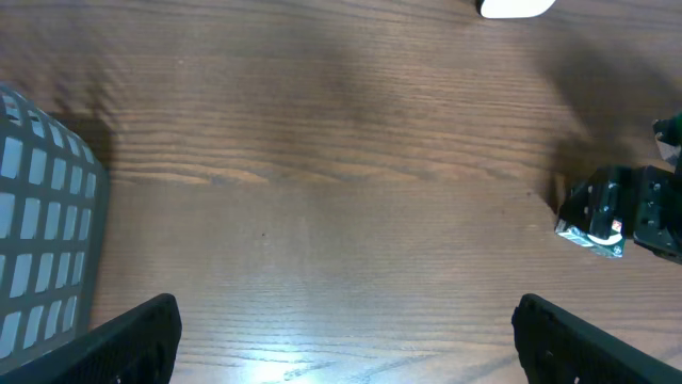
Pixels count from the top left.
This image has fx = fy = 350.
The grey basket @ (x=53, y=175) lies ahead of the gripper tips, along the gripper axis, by 15.7 cm.
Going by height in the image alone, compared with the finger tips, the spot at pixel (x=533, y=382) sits lower.
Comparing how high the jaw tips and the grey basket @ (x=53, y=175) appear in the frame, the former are lower.
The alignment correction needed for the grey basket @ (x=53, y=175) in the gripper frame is 21.0 cm to the left and 2.5 cm down.
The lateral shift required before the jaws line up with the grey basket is 21.0 cm to the left.
